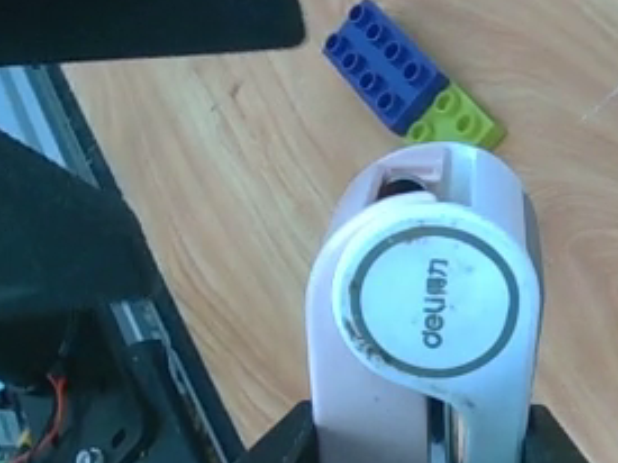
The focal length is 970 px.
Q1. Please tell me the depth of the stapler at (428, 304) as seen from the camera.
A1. The depth is 11.7 cm.

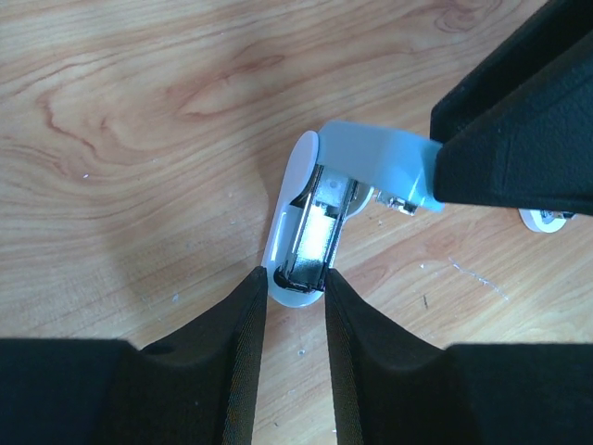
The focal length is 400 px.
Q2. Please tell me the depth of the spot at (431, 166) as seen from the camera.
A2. The depth is 9.3 cm.

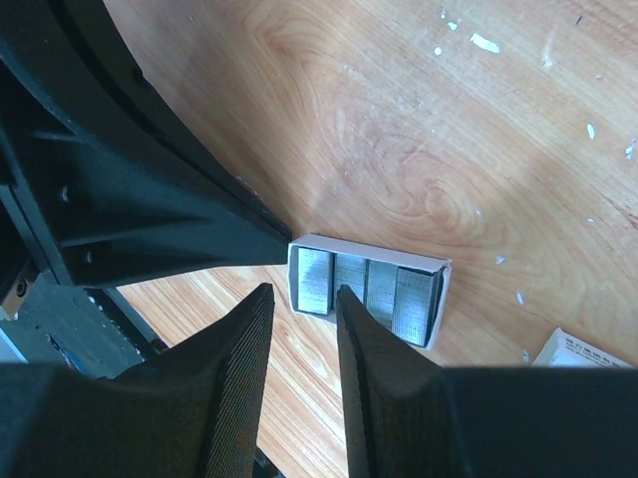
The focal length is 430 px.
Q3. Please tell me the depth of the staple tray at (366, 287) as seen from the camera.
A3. The depth is 15.4 cm.

